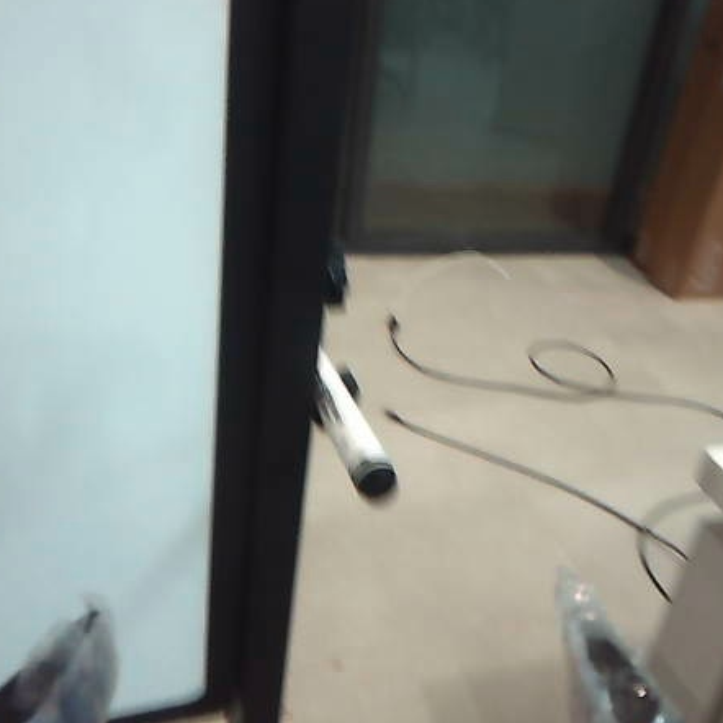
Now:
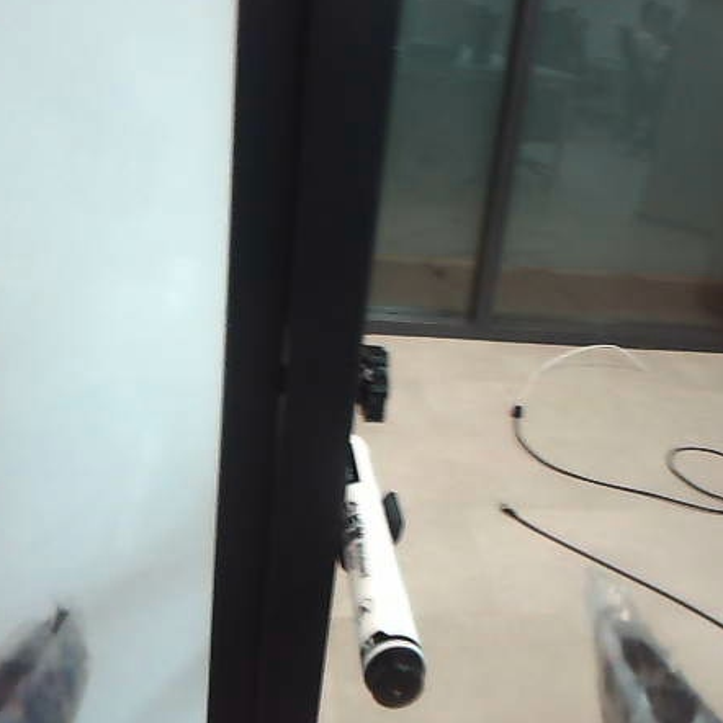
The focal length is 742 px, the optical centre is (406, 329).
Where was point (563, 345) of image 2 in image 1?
[431, 257]
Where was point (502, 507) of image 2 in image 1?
[387, 413]
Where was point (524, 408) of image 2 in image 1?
[399, 319]
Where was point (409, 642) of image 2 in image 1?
[386, 465]
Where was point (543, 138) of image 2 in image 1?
[401, 50]
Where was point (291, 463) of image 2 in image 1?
[276, 346]
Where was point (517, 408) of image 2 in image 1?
[393, 320]
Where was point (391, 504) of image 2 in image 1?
[346, 378]
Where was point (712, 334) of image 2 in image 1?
[563, 239]
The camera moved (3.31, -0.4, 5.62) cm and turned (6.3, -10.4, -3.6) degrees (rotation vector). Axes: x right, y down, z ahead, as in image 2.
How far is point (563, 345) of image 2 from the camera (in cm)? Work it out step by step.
In image 1: (431, 257)
Lens distortion: small
Corrected for the turn = (431, 257) rotated by (-6.3, 10.4, 3.6) degrees = (570, 344)
Parallax in x = 570 − 563 = 7 px, too small to triangulate
Depth by eye ≈ 264.3 cm
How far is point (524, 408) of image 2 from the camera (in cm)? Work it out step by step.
In image 1: (399, 319)
Lens distortion: small
Corrected for the turn = (399, 319) rotated by (-6.3, 10.4, 3.6) degrees = (533, 405)
Parallax in x = 533 − 524 = 9 px, too small to triangulate
Depth by eye ≈ 216.4 cm
